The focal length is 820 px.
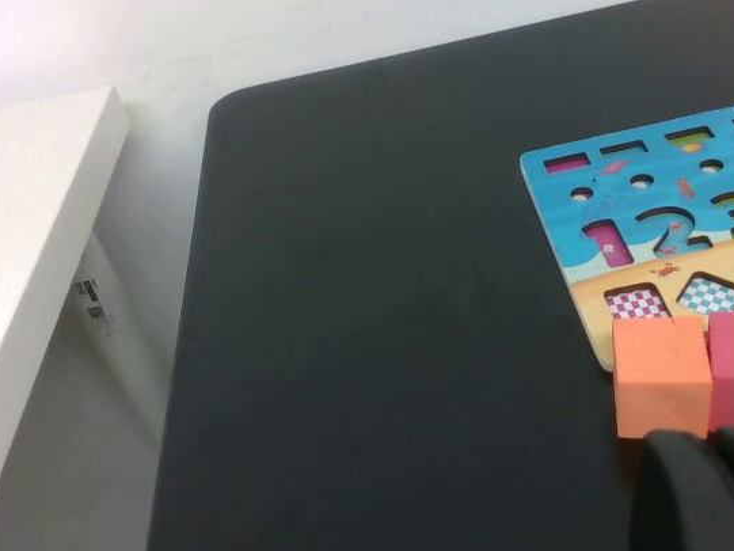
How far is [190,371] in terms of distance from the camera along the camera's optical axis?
40.2 cm

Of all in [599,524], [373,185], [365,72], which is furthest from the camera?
[365,72]

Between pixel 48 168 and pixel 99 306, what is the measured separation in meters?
0.185

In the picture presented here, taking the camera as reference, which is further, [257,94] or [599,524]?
[257,94]

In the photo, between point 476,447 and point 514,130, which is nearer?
point 476,447

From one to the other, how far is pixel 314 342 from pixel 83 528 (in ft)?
2.216

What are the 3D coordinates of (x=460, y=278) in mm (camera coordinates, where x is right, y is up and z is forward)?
(47, -2, 411)

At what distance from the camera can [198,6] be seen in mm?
611

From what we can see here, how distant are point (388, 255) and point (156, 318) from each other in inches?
16.39

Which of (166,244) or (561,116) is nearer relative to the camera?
(561,116)

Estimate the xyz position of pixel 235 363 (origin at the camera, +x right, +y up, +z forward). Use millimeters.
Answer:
(-64, -42, 401)

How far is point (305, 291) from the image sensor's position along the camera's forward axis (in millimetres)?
433

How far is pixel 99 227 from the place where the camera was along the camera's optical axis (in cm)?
72.3

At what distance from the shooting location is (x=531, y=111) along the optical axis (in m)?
0.528

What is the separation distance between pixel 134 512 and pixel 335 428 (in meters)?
0.671

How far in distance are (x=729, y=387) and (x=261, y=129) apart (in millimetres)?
389

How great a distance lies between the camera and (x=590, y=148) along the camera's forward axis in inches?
18.62

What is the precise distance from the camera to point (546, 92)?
541 millimetres

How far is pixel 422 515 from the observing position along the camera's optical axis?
30.8 centimetres

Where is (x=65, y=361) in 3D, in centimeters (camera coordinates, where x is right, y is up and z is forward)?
(-28.9, -8.3, 80.6)

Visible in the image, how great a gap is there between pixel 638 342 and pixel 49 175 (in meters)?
0.403

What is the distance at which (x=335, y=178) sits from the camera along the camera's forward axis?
515mm

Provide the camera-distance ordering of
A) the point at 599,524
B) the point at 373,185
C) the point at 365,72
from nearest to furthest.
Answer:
the point at 599,524
the point at 373,185
the point at 365,72
